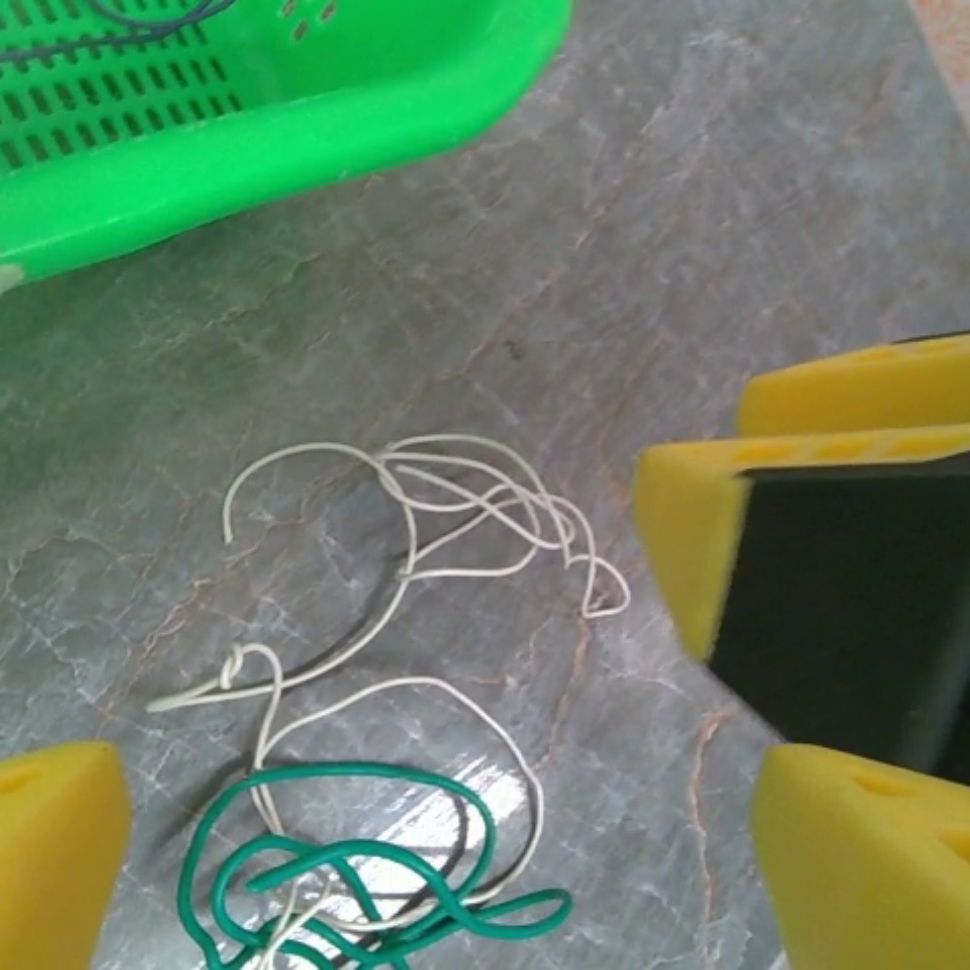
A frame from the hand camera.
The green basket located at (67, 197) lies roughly 9.5 cm from the fingertips.
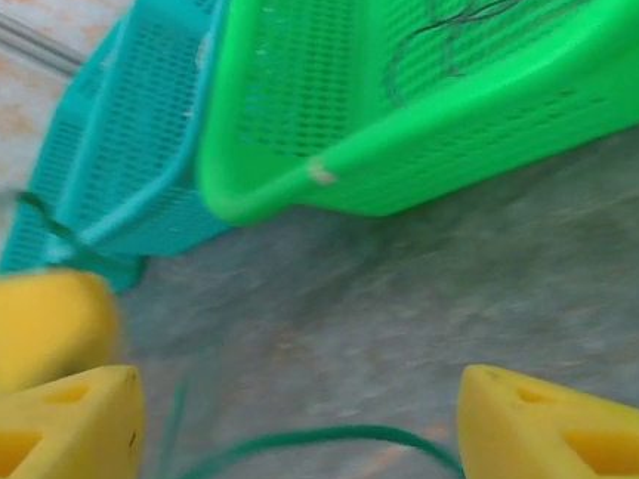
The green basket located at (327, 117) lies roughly 28.2 cm from the fingertips.
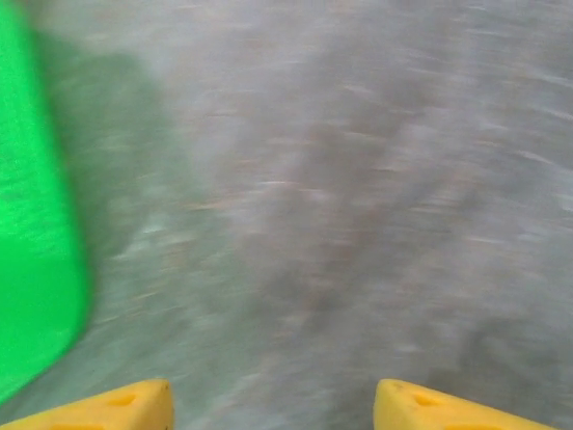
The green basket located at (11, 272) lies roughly 12.8 cm from the fingertips.
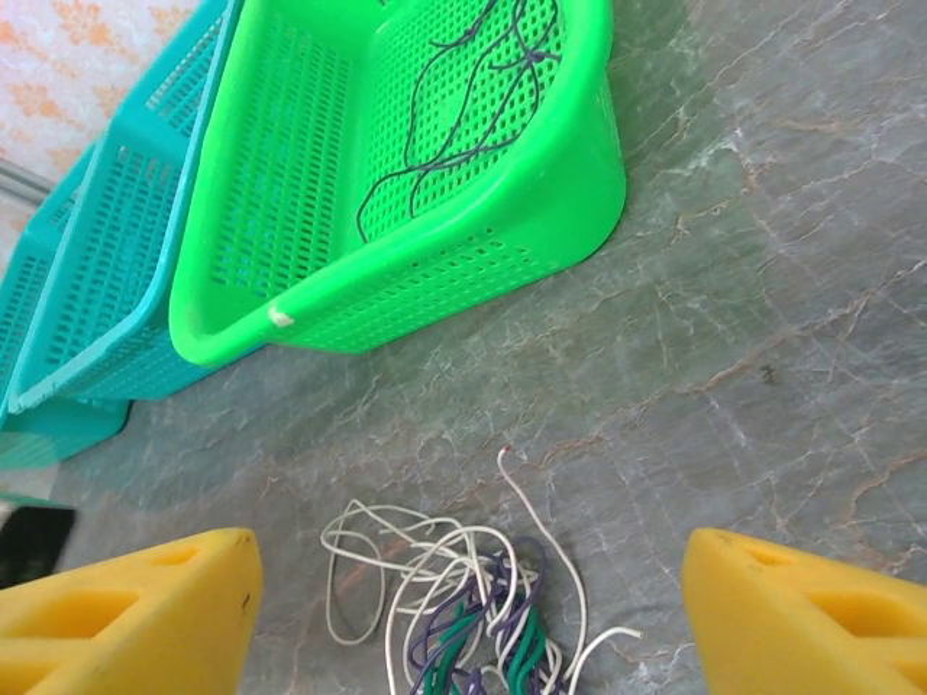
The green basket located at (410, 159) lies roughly 32.2 cm from the fingertips.
